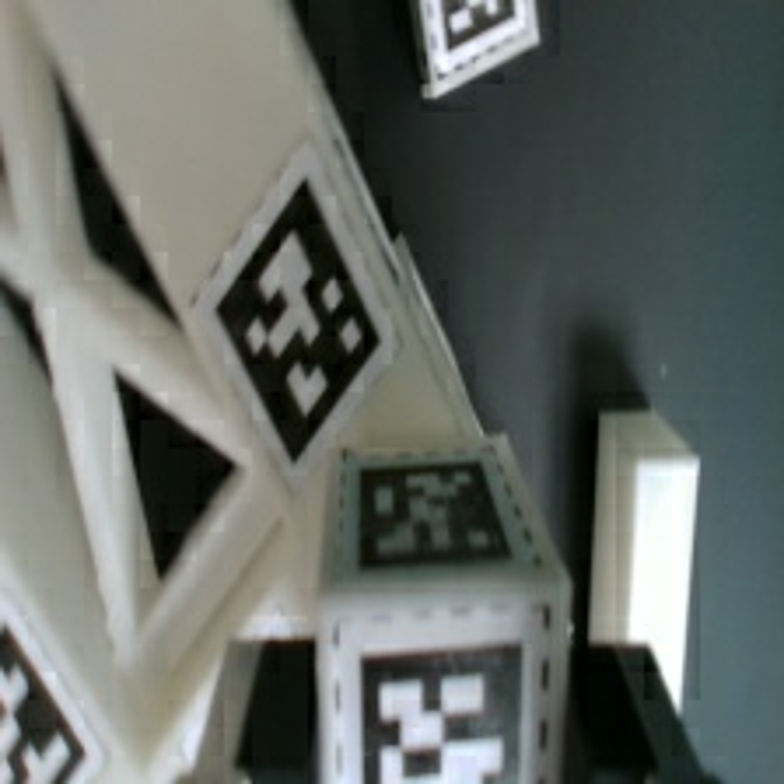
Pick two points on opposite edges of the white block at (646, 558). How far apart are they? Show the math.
Real size: about 3.2 cm
Opposite edges: (596, 556), (690, 561)
Size in the image = sqrt((690 - 596)^2 + (561 - 556)^2) = 94 px
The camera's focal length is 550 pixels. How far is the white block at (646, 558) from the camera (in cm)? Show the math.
Distance = focal length * real size / size in the image = 550 * 3.2 / 94 = 18.7 cm
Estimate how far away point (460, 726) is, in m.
0.07
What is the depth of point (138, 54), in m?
0.09
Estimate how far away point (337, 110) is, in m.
0.19
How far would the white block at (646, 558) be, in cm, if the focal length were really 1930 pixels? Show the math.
Distance = focal length * real size / size in the image = 1930 * 3.2 / 94 = 65.7 cm
